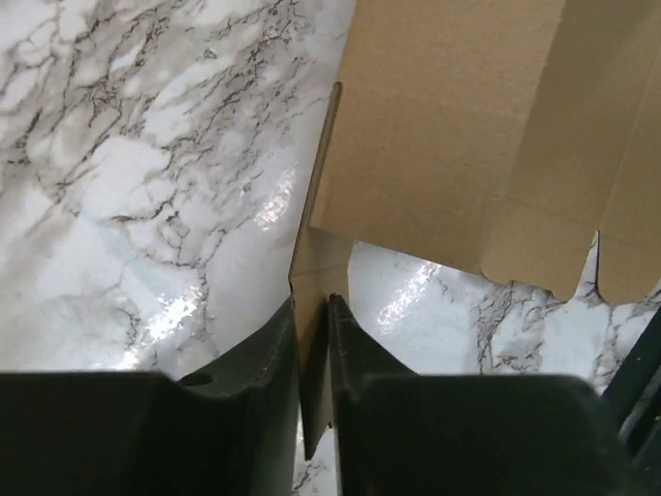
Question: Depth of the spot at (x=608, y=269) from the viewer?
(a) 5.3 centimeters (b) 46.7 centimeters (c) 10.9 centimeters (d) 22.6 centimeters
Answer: d

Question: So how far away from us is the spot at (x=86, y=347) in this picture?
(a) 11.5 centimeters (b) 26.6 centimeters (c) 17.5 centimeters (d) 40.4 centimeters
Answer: c

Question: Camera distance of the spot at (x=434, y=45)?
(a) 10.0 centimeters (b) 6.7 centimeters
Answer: a

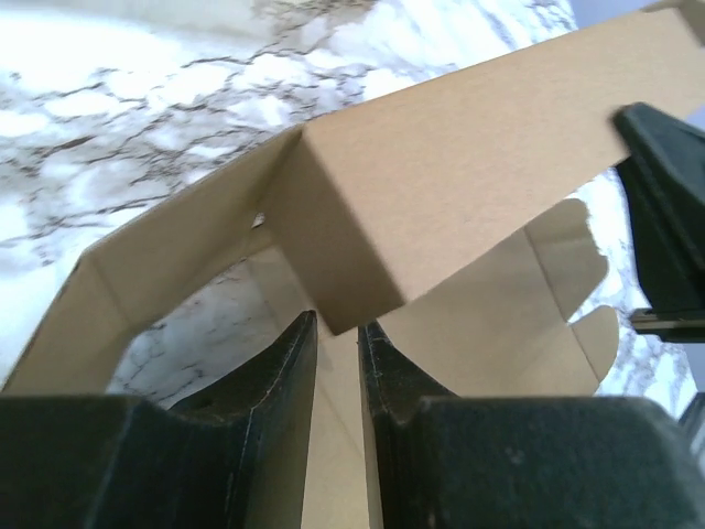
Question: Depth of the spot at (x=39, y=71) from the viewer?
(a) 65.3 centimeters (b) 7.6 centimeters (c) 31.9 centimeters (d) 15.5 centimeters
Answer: d

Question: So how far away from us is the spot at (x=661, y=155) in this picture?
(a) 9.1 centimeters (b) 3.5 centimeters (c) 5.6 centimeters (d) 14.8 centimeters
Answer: d

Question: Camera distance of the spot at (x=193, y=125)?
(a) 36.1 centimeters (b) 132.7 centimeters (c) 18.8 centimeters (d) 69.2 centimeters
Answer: c

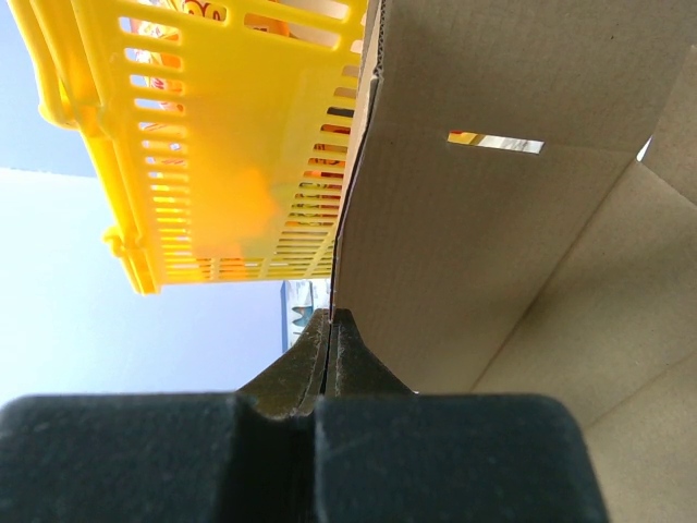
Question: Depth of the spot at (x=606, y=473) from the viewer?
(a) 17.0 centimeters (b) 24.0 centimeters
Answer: a

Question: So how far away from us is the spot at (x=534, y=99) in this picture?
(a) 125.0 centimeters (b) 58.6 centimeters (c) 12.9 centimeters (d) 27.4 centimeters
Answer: c

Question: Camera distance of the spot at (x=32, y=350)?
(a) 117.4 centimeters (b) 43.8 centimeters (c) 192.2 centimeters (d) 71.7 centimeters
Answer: d

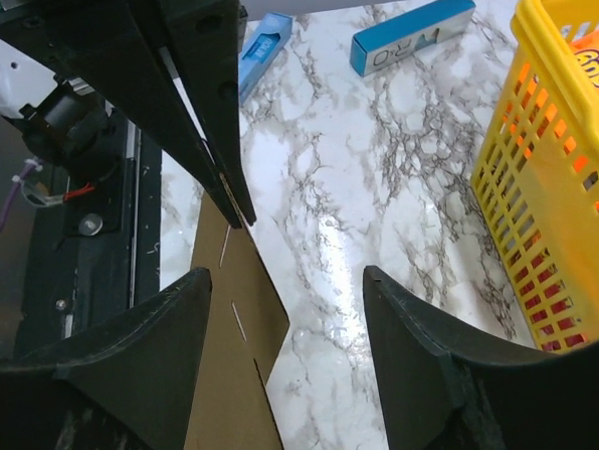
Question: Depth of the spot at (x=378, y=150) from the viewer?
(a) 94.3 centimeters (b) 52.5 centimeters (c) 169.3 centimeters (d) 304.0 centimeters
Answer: b

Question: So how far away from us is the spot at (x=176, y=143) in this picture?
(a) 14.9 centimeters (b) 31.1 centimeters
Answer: a

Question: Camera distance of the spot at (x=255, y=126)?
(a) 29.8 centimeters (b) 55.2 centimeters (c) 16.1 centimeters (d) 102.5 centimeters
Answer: b

